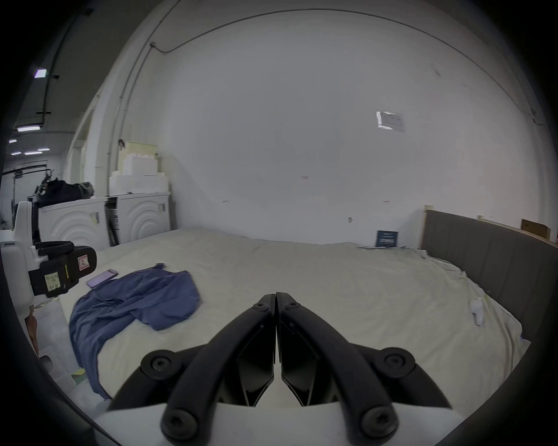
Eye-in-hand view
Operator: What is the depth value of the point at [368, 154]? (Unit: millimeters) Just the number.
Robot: 1004
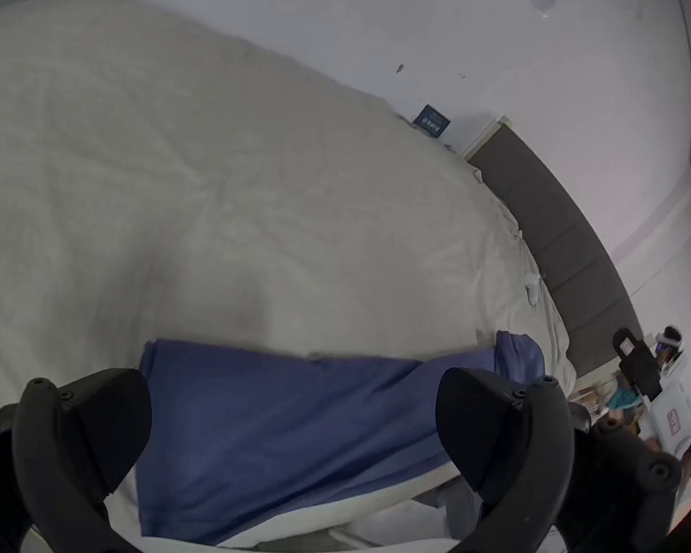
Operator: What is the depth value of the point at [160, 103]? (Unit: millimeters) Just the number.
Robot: 292
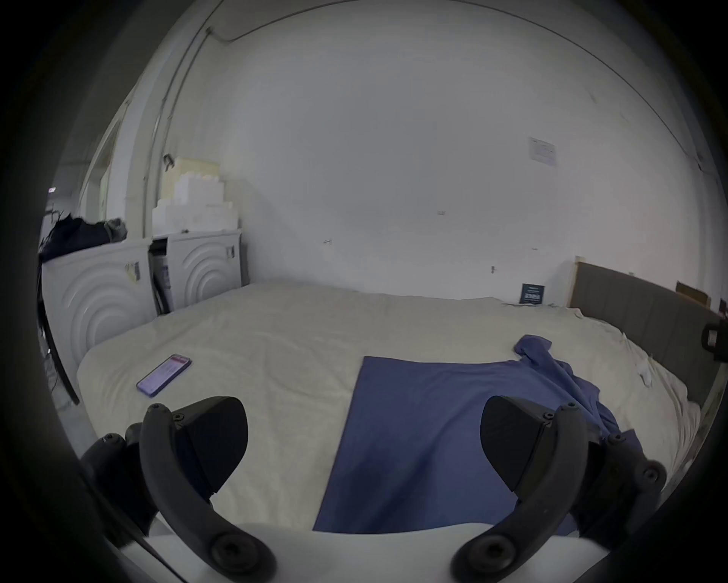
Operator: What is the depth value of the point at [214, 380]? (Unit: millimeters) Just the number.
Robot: 383
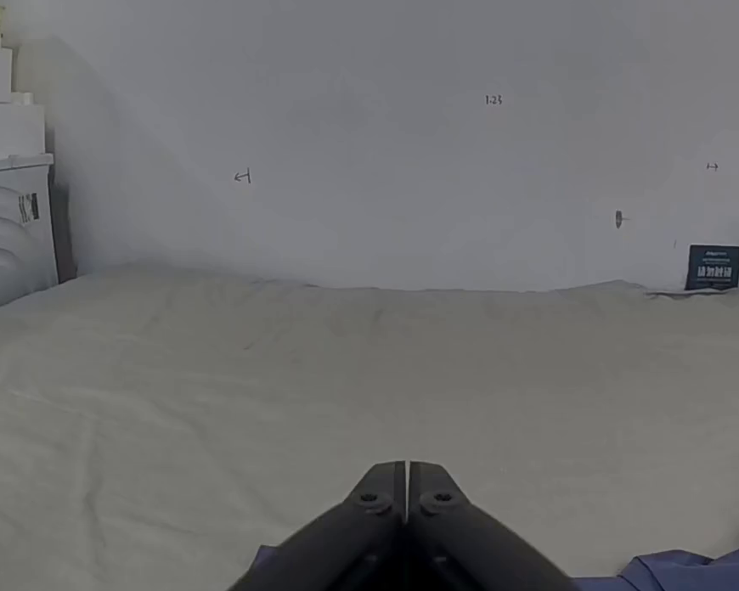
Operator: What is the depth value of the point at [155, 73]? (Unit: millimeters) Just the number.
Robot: 1172
